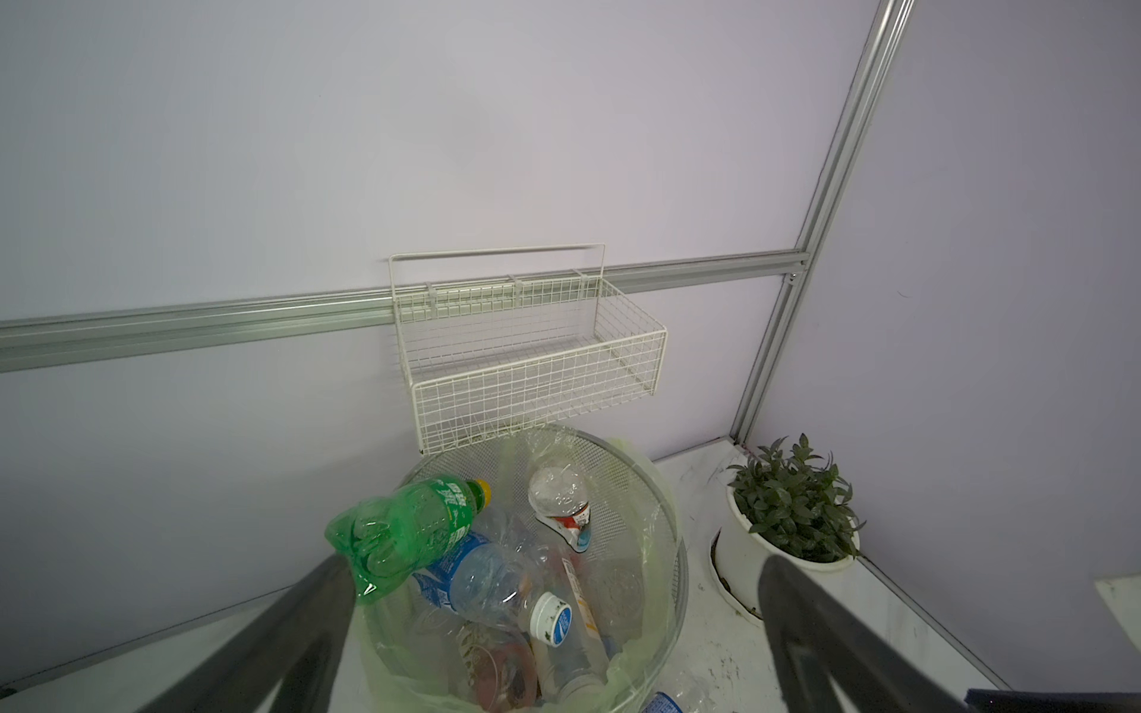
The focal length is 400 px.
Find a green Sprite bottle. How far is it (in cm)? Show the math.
Position in the image: (402, 530)
Opposite edges: (393, 493), (434, 561)
Size in the image = sqrt((434 - 393)**2 + (561 - 493)**2) = 79 px
Actual size ~ 5.8 cm
Depth = focal length * actual size / size in the image = 400 * 5.8 / 79 = 29.4 cm
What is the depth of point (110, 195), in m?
0.32
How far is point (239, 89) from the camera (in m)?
0.33
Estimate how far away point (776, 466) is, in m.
0.57
